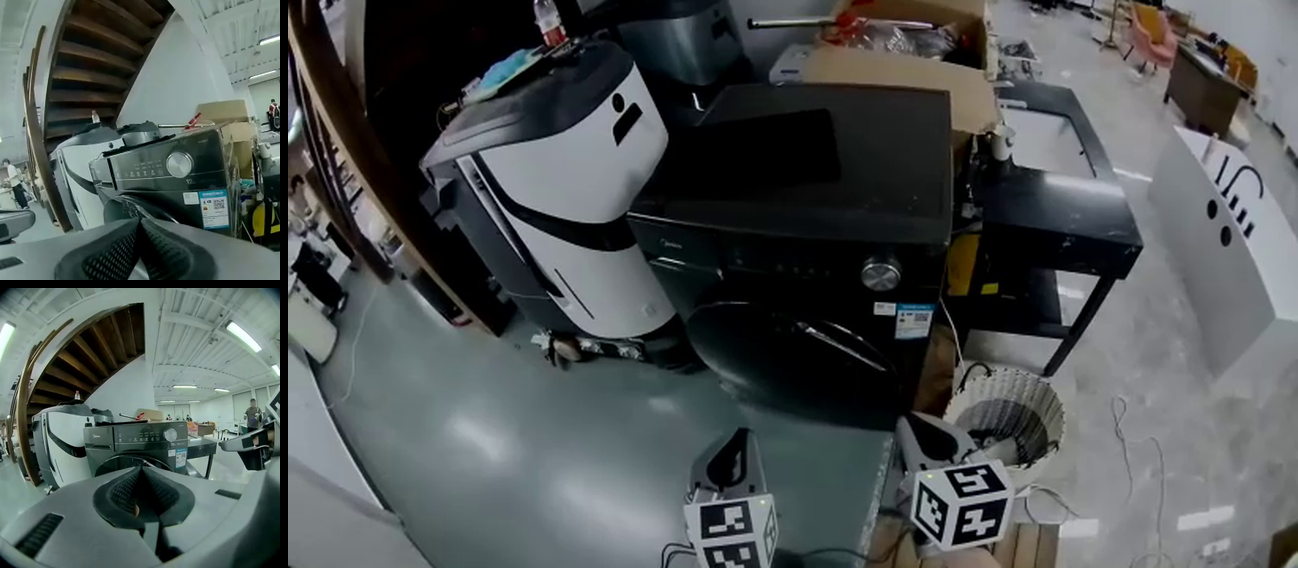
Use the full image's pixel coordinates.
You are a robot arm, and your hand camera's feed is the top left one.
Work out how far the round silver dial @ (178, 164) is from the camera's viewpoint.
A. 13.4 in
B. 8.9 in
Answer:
A. 13.4 in
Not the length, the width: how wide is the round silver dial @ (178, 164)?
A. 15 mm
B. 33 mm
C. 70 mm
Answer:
C. 70 mm
